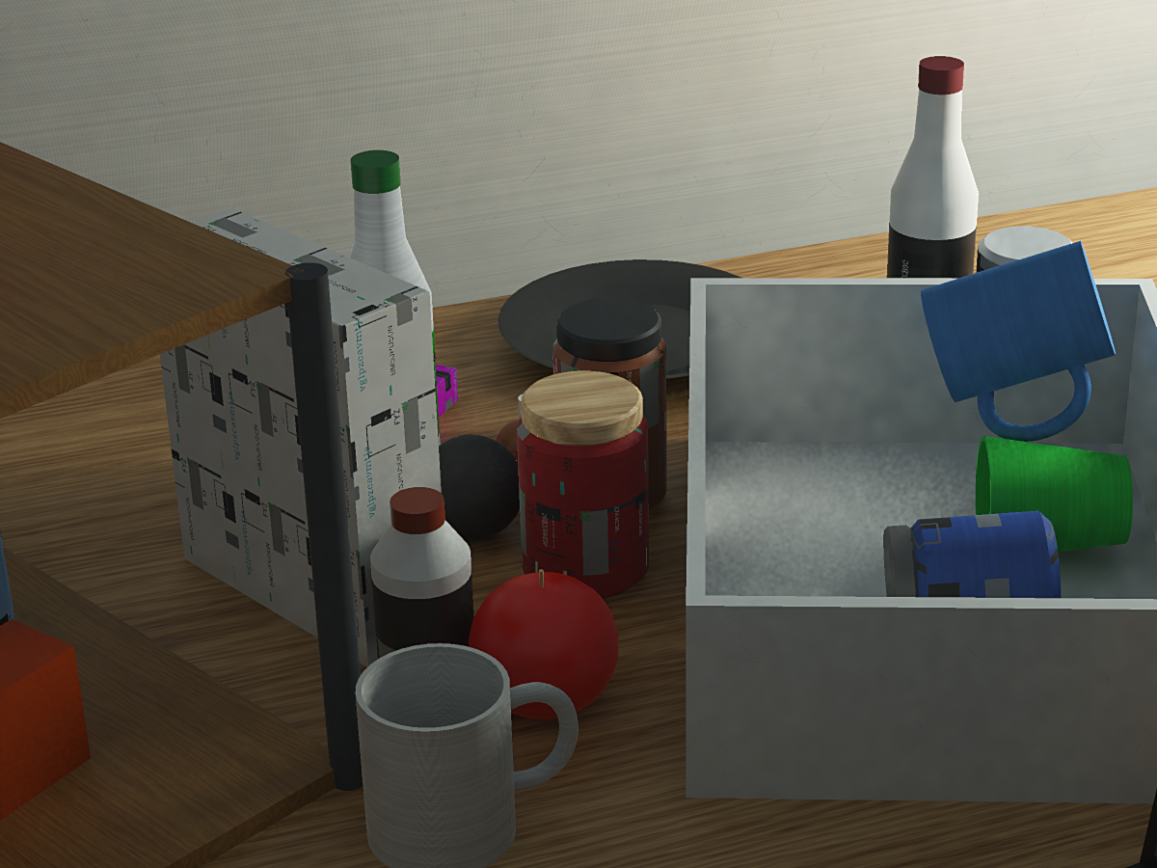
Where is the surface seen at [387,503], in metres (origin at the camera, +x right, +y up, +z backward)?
(-0.108, -0.039, -1.280)

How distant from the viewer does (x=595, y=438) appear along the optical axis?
1319 mm

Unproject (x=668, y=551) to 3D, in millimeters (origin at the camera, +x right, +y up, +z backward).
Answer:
(56, -73, -1423)

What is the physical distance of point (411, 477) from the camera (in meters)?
1.288

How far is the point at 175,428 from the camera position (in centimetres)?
137.6

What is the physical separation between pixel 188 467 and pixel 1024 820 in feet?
1.777

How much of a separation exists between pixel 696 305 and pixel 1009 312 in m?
0.207

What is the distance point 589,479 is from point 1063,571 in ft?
0.987

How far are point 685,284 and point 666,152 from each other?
20.8 cm

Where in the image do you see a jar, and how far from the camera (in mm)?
(584, 480), 1328 mm

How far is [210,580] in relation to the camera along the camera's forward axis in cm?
140.5

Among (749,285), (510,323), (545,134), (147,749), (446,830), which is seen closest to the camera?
(446,830)

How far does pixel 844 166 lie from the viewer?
1.978m

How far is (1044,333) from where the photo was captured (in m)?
1.358

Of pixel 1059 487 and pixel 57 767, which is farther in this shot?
pixel 1059 487

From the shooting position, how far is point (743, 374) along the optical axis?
1517 millimetres

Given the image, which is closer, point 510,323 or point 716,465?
point 716,465

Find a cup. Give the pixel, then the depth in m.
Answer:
[1058, 489], 1.355 m

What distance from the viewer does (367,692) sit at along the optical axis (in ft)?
3.781
